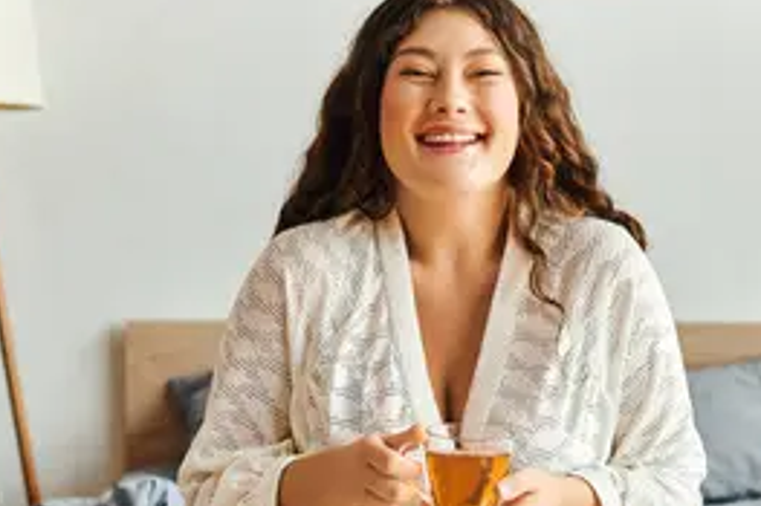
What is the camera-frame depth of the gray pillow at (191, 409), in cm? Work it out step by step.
Opposite edges: (204, 370), (190, 439)
True size across the line of sight ~ 14.9 cm
Size in the image = sqrt((204 - 190)**2 + (439 - 370)**2) = 70 px
Focal length ~ 1780 px
Depth = focal length * true size / size in the image = 1780 * 14.9 / 70 = 378.9 cm
